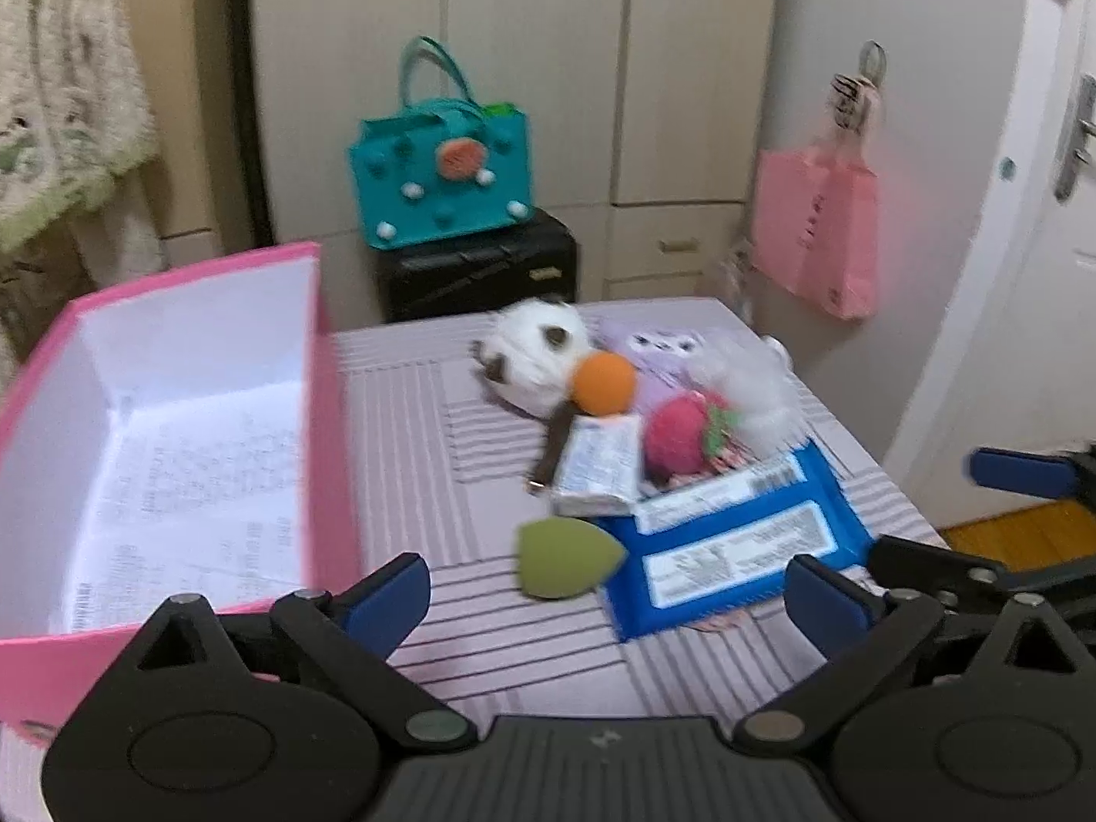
Does a tool sliding straight from the blue wipes pack @ (x=719, y=551) to the white plush @ (x=538, y=351) move toward the image's left edge?
A: yes
B: no

A

To keep a napkin apart from the blue wipes pack @ (x=719, y=551), which side of the photo, left or right, should it be placed on?
A: left
B: right

A

